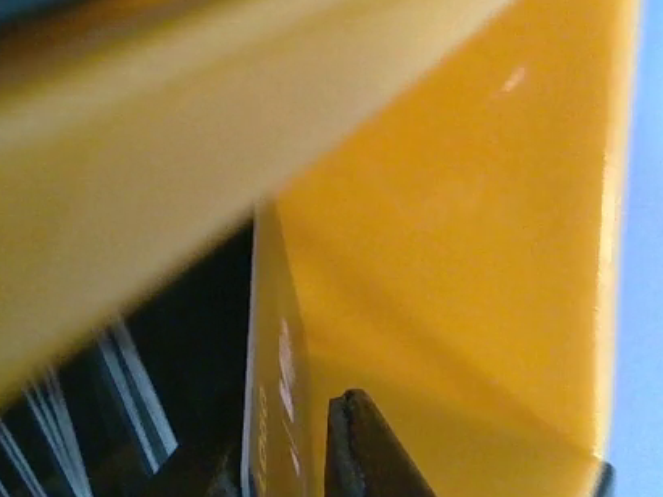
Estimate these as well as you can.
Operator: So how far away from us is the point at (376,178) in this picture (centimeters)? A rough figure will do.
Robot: 12
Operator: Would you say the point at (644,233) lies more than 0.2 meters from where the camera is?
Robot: Yep
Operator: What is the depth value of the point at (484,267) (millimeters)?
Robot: 121
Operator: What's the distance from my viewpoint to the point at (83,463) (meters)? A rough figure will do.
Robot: 0.10
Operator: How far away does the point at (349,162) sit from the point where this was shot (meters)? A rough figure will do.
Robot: 0.13
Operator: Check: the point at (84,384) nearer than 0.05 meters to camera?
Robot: Nope
